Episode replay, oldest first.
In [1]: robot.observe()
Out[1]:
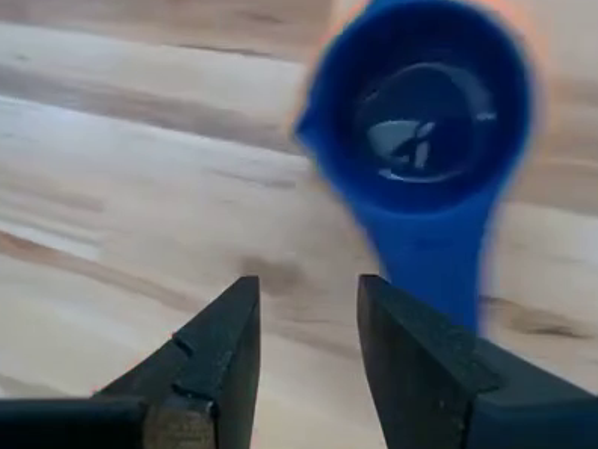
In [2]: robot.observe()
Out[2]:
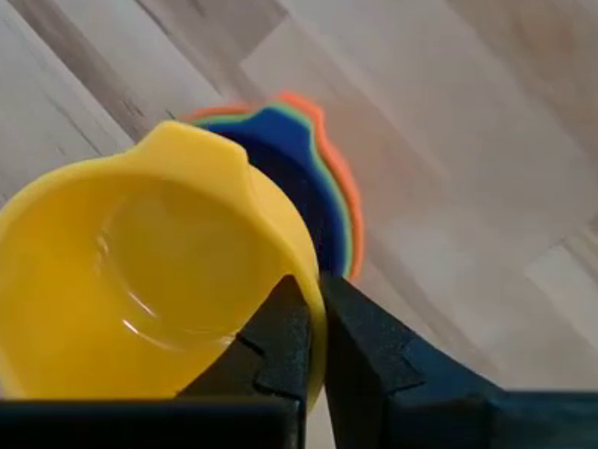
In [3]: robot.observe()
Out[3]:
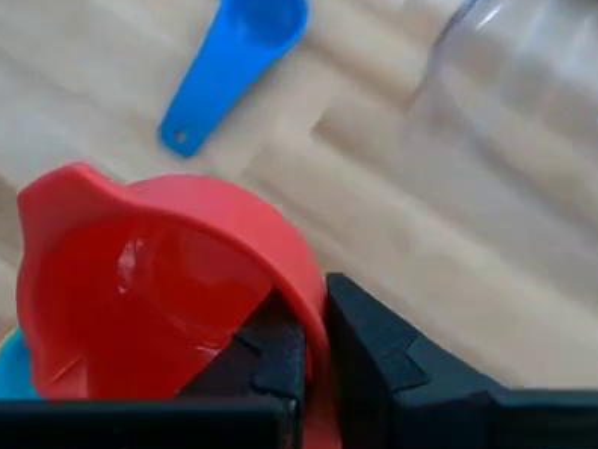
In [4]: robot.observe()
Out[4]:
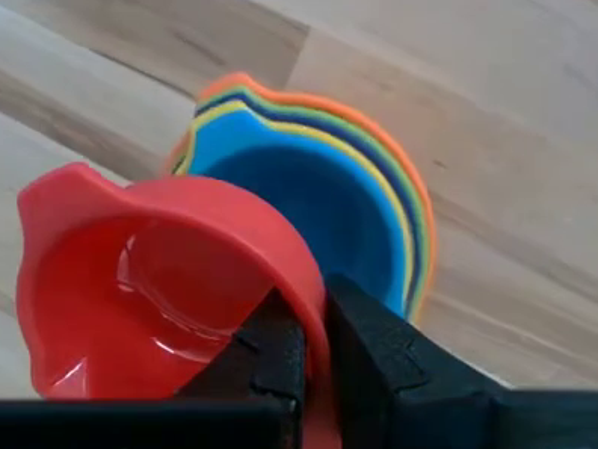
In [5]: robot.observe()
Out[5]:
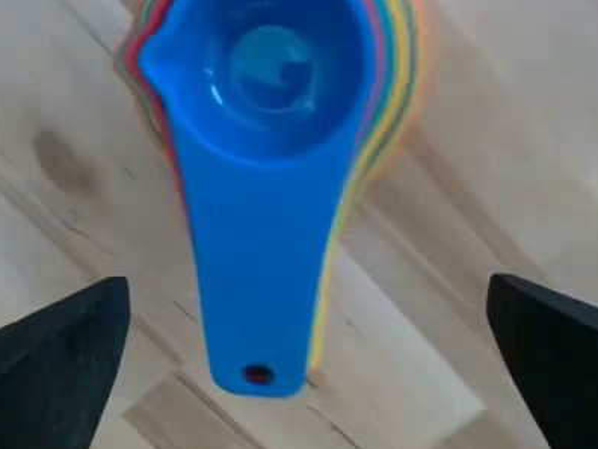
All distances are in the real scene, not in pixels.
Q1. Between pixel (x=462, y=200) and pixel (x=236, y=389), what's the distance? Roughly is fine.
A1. 5 in.

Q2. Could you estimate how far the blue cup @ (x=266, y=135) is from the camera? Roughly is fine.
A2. 5 in.

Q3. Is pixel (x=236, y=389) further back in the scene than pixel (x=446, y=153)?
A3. Nope.

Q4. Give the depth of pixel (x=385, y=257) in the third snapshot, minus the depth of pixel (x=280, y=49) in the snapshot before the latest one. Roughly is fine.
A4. 5 in.

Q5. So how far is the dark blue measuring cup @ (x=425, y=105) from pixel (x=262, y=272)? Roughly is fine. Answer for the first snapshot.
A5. 5 in.

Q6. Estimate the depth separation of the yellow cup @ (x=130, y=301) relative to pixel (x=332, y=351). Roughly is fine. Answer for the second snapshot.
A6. 2 in.

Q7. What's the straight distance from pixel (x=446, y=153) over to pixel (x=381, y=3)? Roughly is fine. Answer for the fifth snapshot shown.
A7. 3 in.

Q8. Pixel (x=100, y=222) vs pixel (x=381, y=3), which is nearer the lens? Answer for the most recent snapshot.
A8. Pixel (x=381, y=3).

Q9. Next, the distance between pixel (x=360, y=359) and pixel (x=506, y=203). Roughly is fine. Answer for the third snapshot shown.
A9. 11 in.

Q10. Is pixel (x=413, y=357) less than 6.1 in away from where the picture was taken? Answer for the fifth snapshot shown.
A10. Nope.

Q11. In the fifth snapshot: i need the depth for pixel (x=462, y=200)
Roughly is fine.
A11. 8 in.

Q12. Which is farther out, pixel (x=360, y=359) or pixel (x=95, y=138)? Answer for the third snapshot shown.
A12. Pixel (x=95, y=138).

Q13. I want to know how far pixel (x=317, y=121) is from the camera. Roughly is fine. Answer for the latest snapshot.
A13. 5 in.

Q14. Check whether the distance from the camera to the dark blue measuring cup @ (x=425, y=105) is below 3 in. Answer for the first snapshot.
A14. Nope.

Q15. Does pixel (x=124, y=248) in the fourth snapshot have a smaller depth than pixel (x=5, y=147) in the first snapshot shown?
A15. Yep.

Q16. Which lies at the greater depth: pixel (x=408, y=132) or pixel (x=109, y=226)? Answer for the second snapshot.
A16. Pixel (x=408, y=132).

